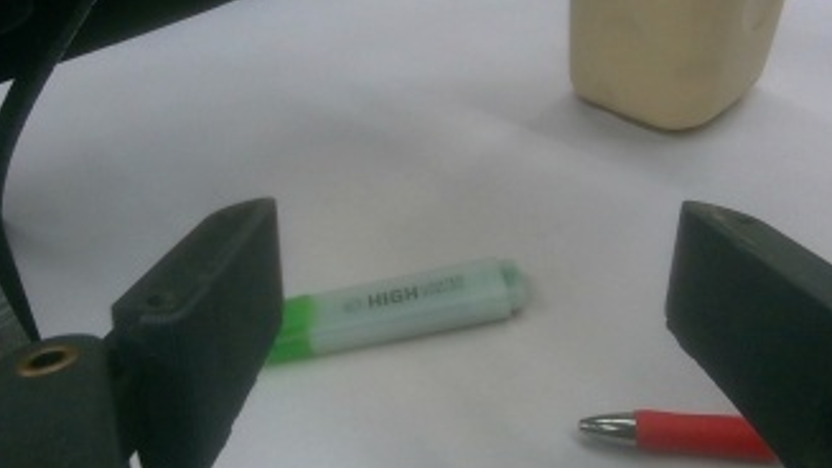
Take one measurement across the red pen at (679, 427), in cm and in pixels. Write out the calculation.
Real size ≈ 1.1 cm
Edge pixels: (677, 453), (681, 412)
Size in the image = √((681 - 677)² + (453 - 412)²) = 41 px
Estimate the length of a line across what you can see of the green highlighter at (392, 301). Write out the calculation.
Real size ≈ 2.3 cm
Edge pixels: (388, 280), (400, 340)
Size in the image = √((400 - 388)² + (340 - 280)²) = 61 px
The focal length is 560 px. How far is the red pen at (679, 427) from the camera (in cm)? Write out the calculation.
Depth = focal length × real size / size in the image = 560 × 1.1 / 41 = 15.0 cm
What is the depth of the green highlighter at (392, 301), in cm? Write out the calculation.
Depth = focal length × real size / size in the image = 560 × 2.3 / 61 = 21.1 cm
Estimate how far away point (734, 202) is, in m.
0.242
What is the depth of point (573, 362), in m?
0.193
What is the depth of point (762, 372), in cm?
8.0
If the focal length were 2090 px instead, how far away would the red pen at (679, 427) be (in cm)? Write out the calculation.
Depth = focal length × real size / size in the image = 2090 × 1.1 / 41 = 56.1 cm
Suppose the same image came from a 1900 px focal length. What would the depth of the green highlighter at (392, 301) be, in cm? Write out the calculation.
Depth = focal length × real size / size in the image = 1900 × 2.3 / 61 = 71.6 cm
